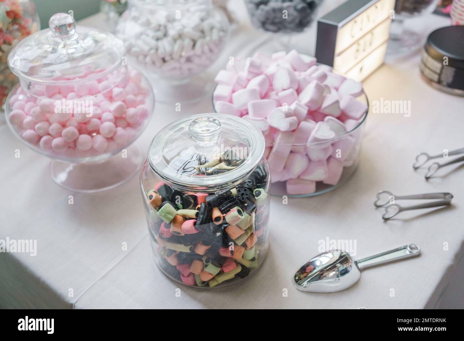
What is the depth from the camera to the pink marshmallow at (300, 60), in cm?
93.9
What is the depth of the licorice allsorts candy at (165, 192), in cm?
65.1
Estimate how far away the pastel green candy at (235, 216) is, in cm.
61.9
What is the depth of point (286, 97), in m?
0.84
